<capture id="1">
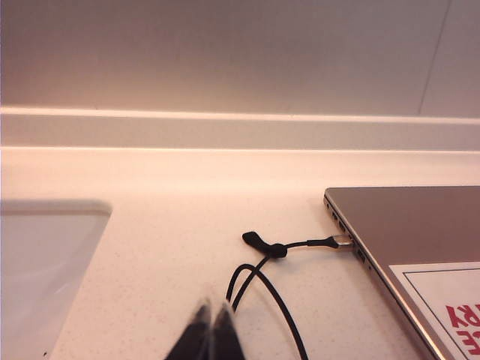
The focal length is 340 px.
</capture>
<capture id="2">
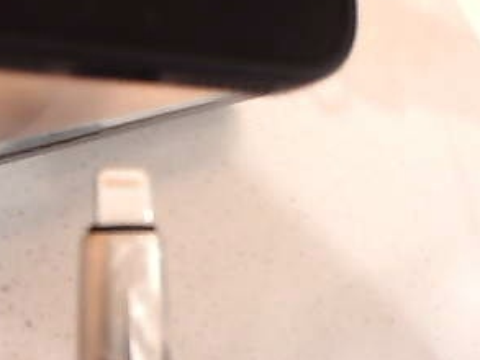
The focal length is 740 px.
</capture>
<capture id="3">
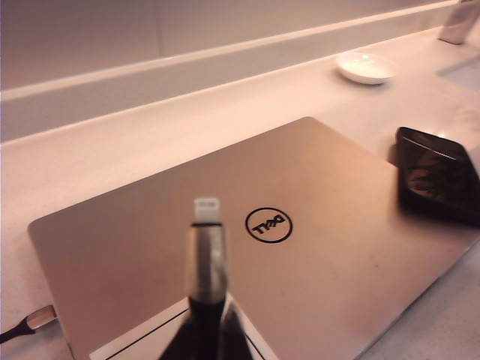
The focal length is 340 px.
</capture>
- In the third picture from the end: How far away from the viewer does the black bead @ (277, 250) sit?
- 29.8 centimetres
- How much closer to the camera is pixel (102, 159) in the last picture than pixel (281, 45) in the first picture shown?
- 10.1 centimetres
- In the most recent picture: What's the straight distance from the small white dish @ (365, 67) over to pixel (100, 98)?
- 43.4 centimetres
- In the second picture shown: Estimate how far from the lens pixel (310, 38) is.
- 10.9 centimetres
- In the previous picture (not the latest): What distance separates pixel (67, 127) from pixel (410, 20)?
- 32.7 centimetres
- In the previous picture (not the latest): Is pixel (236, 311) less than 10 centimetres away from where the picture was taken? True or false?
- false
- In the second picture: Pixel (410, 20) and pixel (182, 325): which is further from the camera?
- pixel (410, 20)
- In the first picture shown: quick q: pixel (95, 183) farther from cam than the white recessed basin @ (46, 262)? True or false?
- true
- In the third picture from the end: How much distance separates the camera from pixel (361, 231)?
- 30.4 centimetres
